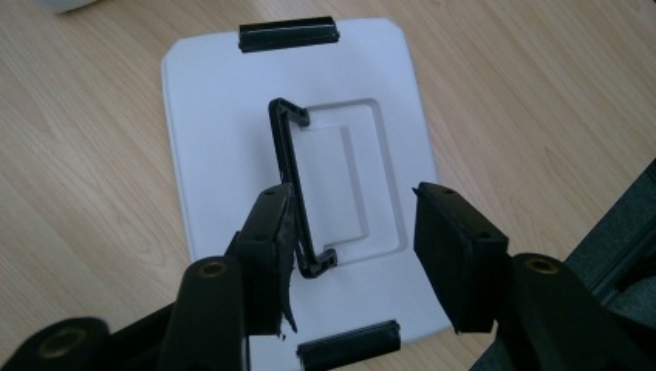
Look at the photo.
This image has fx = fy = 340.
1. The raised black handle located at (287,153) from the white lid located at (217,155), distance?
around 6.1 cm
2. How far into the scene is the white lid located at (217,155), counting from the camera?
around 22.5 cm
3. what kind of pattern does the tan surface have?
wood grain
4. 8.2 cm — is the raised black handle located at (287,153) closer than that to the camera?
nope
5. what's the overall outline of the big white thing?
rectangle with clipped corners
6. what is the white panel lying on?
a table
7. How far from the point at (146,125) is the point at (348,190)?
around 15.1 cm
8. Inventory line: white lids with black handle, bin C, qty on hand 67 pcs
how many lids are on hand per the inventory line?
The inventory line lists 67 pcs on hand.
